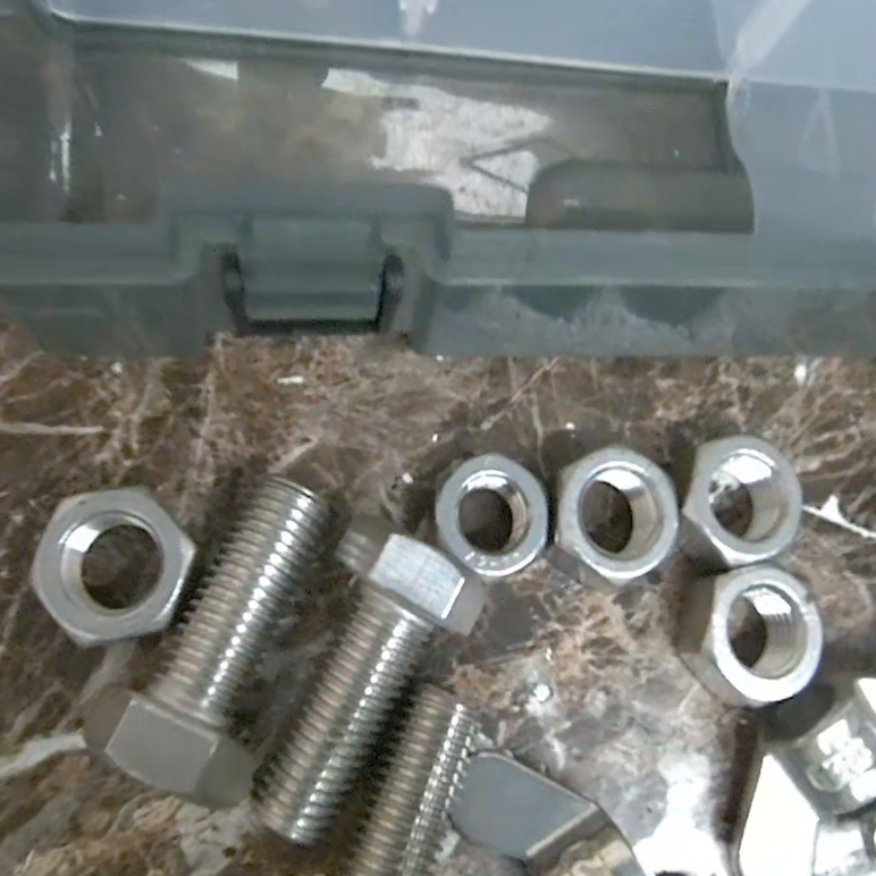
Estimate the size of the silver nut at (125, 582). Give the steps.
True span ≈ 2.6 cm
Endpoints: (57, 505), (165, 627)
Span in pixels = √((165 − 57)² + (627 − 505)²) = 163 px
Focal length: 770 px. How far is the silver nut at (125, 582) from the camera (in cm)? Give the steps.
Distance from the camera = focal length × true span / span in pixels = 770 × 2.6 / 163 = 12.3 cm
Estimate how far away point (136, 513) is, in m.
0.129
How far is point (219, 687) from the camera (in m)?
0.124
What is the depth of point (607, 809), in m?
0.147
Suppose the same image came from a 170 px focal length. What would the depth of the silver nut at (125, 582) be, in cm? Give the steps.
Distance from the camera = focal length × true span / span in pixels = 170 × 2.6 / 163 = 2.7 cm
